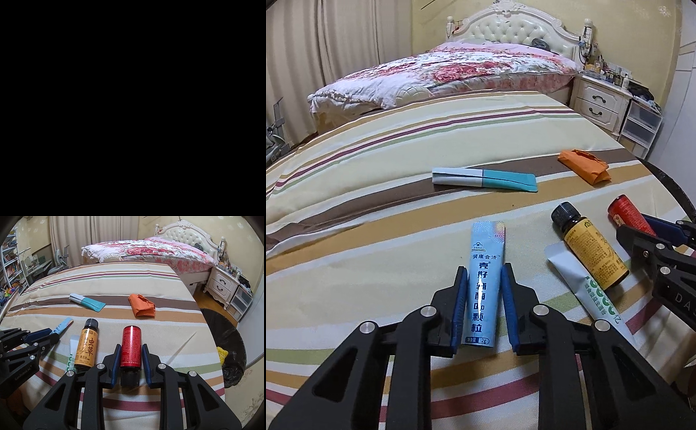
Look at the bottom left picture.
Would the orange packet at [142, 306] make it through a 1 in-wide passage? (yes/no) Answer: no
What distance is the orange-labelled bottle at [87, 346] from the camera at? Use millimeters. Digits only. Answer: 108
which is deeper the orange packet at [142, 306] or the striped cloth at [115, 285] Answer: striped cloth
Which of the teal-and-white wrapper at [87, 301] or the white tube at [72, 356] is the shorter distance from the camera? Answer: white tube
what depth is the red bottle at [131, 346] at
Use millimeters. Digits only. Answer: 107
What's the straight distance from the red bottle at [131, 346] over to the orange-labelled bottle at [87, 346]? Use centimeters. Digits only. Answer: 5
